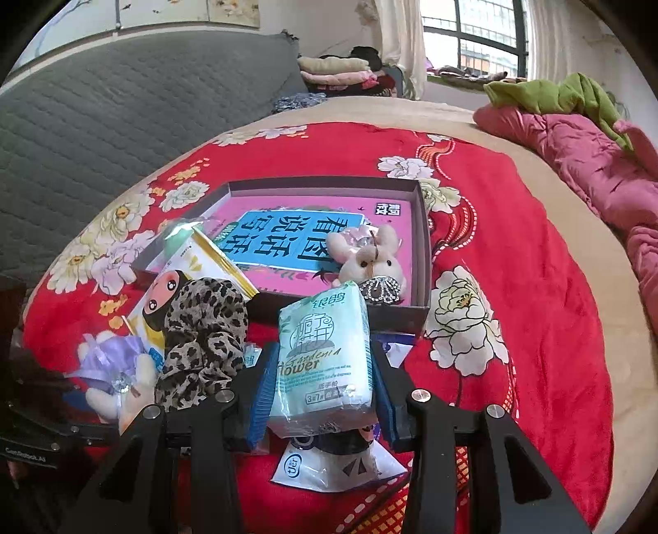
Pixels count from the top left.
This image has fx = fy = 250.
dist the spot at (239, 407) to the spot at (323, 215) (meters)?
Roughly 0.268 m in a straight line.
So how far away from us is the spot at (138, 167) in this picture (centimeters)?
Estimated at 56.1 cm.
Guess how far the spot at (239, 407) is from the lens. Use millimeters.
Estimated at 74 mm.
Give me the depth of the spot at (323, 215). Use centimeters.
Depth: 30.9 cm.
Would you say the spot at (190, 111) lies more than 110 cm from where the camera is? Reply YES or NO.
NO.
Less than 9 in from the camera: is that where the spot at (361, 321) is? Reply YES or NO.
YES.
